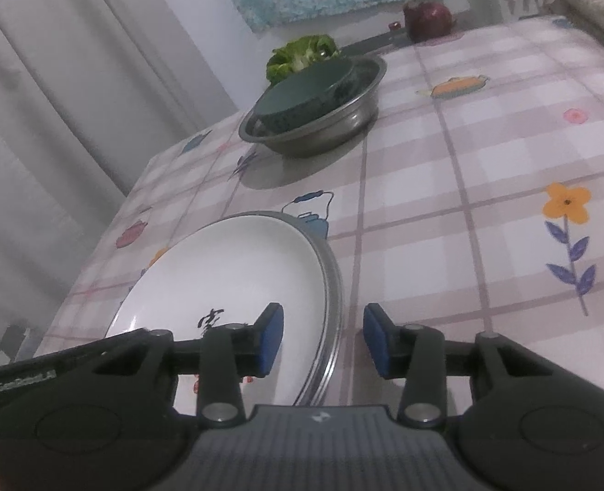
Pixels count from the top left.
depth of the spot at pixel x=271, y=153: 38.7 centimeters
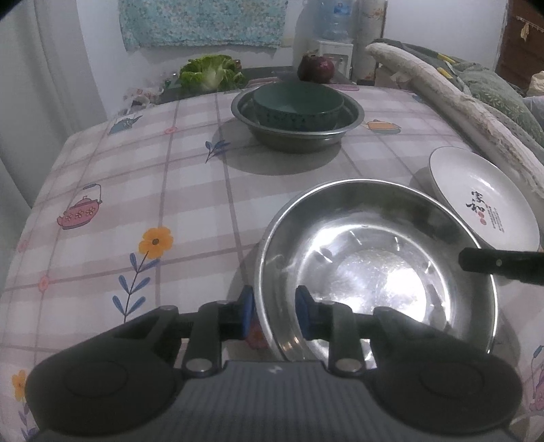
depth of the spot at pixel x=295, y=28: 151.4 centimeters
